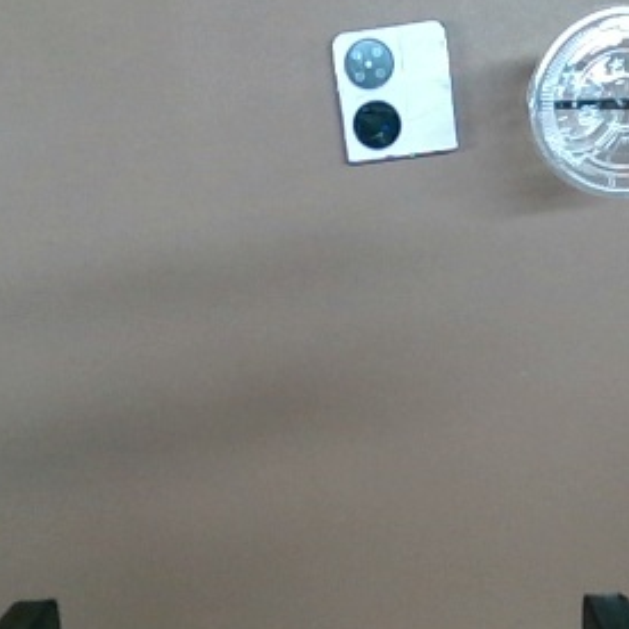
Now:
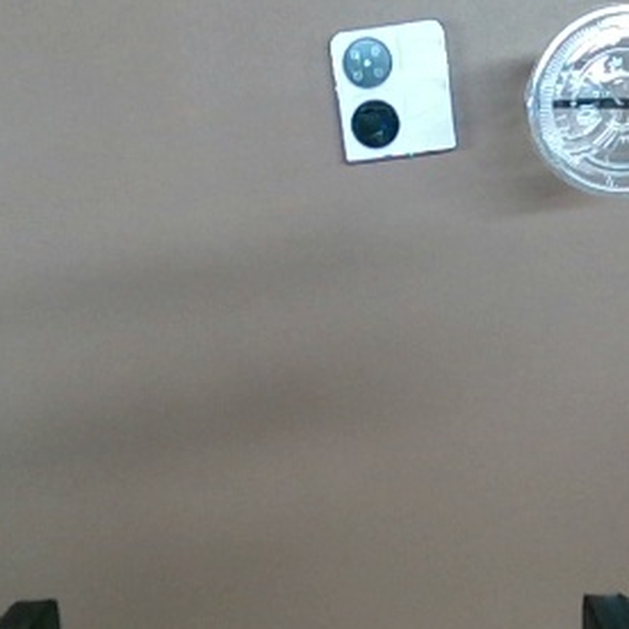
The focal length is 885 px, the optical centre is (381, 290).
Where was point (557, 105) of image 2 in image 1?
[558, 106]
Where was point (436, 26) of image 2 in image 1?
[437, 27]
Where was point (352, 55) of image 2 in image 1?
[353, 56]
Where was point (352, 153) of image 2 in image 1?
[353, 154]
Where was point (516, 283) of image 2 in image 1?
[517, 284]
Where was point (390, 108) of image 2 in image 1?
[392, 109]
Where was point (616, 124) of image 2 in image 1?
[617, 125]
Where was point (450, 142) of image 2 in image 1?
[451, 143]
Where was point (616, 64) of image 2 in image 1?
[617, 65]
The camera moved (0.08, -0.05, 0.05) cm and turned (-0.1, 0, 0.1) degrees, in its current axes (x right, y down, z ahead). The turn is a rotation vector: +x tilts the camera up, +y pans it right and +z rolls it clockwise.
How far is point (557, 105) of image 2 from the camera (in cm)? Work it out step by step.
Match in image 1: (558, 106)
Lens distortion: small
Corrected for the turn = (558, 106) rotated by (0.1, 0, -0.1) degrees = (558, 104)
Parallax in x = 558 - 557 = 1 px, too small to triangulate
Estimated depth: about 47.4 cm
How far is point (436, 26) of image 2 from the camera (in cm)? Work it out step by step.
Match in image 1: (437, 27)
Lens distortion: small
Corrected for the turn = (437, 27) rotated by (0.1, 0, -0.1) degrees = (437, 25)
Parallax in x = 437 - 436 = 1 px, too small to triangulate
Estimated depth: about 58.0 cm
